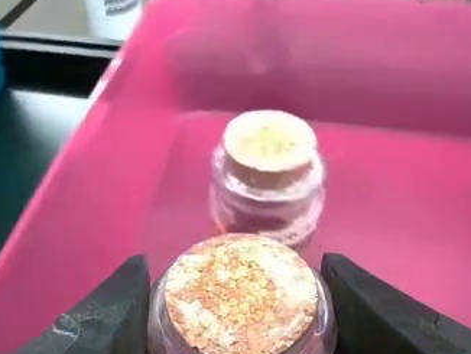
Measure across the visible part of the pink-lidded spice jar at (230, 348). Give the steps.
Actual size ≈ 3.5 cm
Opposite edges: (149, 348), (333, 348)
Size in the image = 333 − 149 = 184 px
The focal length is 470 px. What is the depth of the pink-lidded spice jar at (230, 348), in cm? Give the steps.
Distance = focal length × actual size / size in the image = 470 × 3.5 / 184 = 8.9 cm
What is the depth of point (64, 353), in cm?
6.4
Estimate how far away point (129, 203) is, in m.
0.206
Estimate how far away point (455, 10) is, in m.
0.191
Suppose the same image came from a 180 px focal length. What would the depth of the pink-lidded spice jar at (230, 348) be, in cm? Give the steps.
Distance = focal length × actual size / size in the image = 180 × 3.5 / 184 = 3.4 cm
